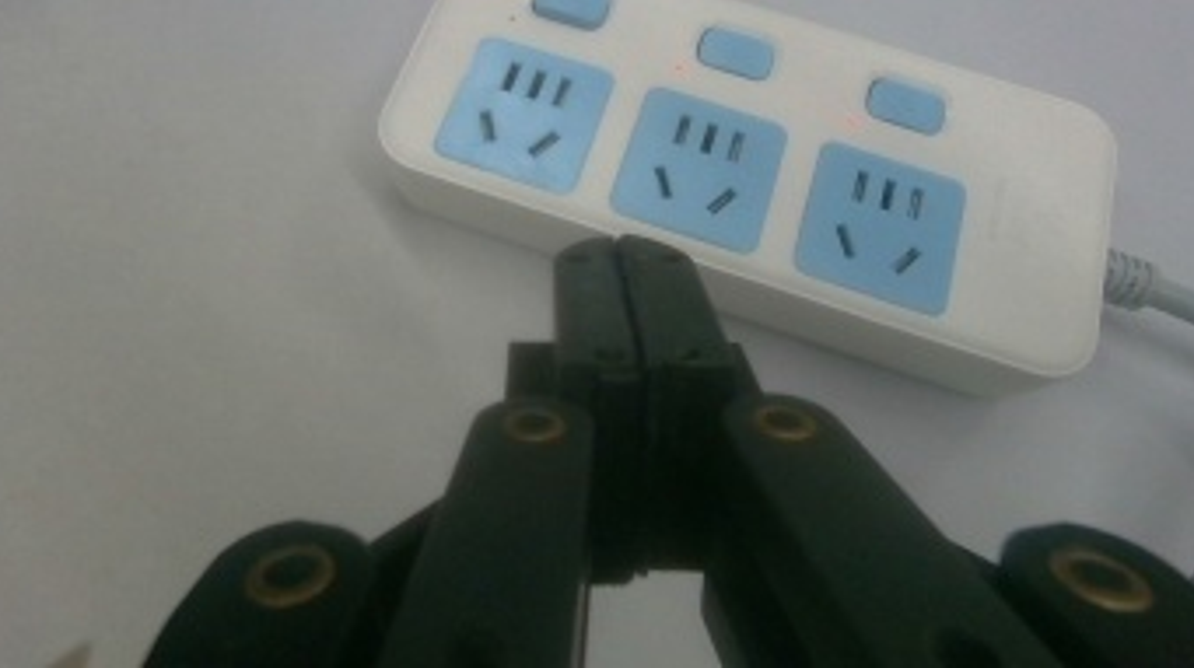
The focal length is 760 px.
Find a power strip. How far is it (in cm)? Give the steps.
Pixel: (877, 187)
Edges: (416, 47), (1100, 275)
Size in the image = √((1100 - 416)² + (275 - 47)²) = 721 px
Physical size ≈ 16.4 cm
Distance from the camera = focal length × physical size / size in the image = 760 × 16.4 / 721 = 17.3 cm
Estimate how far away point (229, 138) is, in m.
0.206
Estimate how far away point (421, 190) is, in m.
0.183
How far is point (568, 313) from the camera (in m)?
0.094
